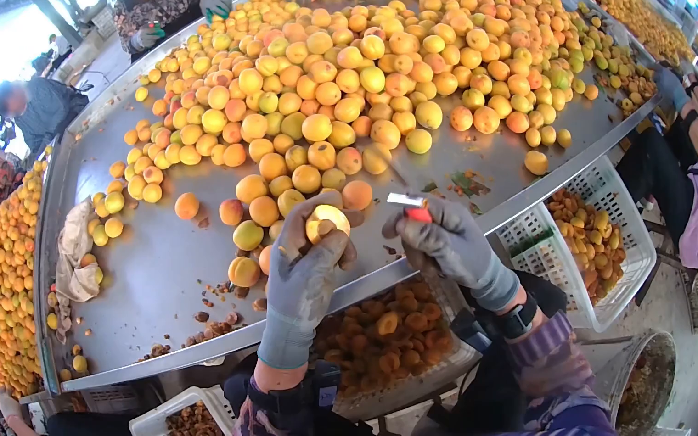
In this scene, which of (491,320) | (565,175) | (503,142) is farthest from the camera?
(503,142)

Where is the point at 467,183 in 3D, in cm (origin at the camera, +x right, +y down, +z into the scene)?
(19.0, -5.4, 42.1)

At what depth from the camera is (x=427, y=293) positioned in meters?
0.64

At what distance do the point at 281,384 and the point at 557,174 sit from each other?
46.9cm

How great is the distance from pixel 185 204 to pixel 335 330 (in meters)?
0.46

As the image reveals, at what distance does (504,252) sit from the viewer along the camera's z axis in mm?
733

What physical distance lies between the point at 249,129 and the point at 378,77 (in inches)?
9.26

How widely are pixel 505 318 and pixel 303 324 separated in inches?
8.20

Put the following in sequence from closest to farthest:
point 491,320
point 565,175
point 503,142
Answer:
point 491,320
point 565,175
point 503,142

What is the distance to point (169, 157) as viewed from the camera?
0.49 m

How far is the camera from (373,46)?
0.41 metres

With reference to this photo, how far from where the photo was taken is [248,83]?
1.436 feet

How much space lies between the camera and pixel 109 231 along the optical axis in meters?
0.46

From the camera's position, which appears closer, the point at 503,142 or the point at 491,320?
the point at 491,320

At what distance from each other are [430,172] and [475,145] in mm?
97

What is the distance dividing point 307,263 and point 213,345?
0.731 feet

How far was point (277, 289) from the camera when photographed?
0.776 feet

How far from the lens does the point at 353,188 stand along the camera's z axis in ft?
1.31

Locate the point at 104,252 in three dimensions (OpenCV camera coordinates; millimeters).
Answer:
(-587, 82, 485)

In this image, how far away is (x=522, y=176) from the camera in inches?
16.50

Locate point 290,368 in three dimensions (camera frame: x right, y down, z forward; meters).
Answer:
(-0.056, 0.152, 0.250)

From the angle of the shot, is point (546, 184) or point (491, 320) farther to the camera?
point (546, 184)
